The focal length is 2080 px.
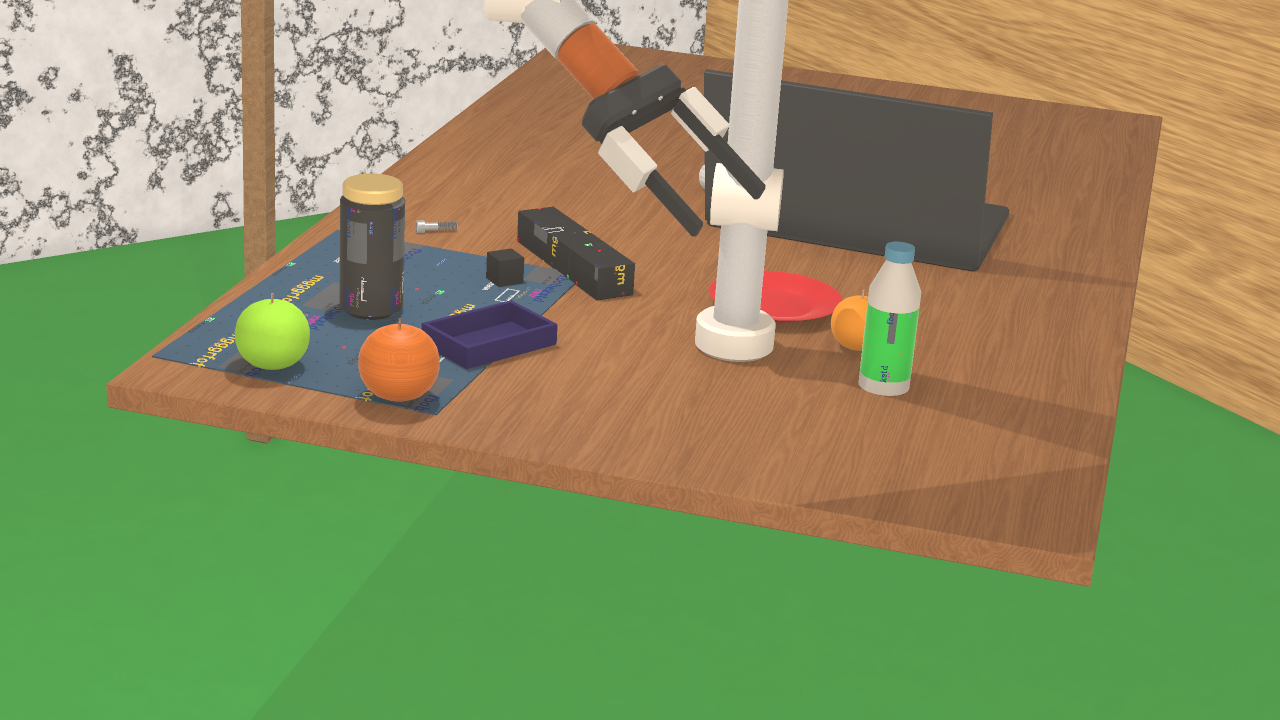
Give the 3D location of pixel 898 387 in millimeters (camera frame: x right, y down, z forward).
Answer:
(270, 29, 2170)

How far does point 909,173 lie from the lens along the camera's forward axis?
2473mm

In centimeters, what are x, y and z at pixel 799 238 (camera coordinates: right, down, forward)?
(19.8, -15.1, 258.4)

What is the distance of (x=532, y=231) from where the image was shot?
2.482 metres

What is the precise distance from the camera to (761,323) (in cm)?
223.9

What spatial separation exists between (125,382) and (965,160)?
99.7 centimetres

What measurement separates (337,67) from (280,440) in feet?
4.543

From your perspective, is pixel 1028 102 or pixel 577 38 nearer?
pixel 577 38

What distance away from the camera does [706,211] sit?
2607mm

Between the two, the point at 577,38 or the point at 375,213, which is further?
the point at 375,213

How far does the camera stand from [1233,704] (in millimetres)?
3375

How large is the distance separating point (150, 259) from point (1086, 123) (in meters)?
2.513

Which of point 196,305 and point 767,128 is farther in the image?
point 196,305

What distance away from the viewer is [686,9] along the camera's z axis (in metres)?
5.677

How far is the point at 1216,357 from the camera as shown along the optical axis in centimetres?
446.6

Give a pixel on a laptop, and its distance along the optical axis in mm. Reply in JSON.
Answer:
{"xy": [877, 172], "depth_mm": 2487}

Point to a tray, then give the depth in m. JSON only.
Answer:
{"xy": [490, 334], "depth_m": 2.242}

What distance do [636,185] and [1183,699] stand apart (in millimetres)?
1894

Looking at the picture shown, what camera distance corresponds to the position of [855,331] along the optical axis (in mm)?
2244
